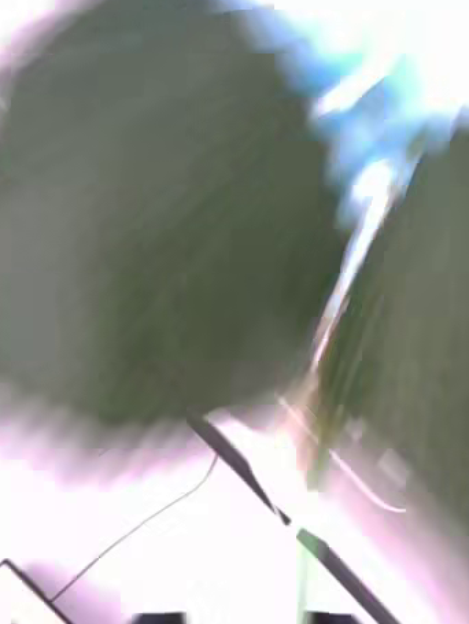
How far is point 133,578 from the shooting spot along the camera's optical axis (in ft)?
4.555

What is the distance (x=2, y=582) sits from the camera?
4.179 feet

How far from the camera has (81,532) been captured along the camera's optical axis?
4.736 ft

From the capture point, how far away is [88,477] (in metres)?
1.537

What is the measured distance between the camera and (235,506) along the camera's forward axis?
153.4 cm

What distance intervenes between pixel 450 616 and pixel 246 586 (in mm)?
1378

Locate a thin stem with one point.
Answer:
[306, 580]

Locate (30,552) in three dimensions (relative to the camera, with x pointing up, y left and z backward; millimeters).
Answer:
(-640, 543, -1389)

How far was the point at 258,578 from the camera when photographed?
1.415 meters

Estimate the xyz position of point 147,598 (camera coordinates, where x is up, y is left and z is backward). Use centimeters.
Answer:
(-75.8, 23.1, -136.1)

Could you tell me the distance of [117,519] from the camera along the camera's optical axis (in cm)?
148.1

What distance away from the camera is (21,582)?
50.42 inches
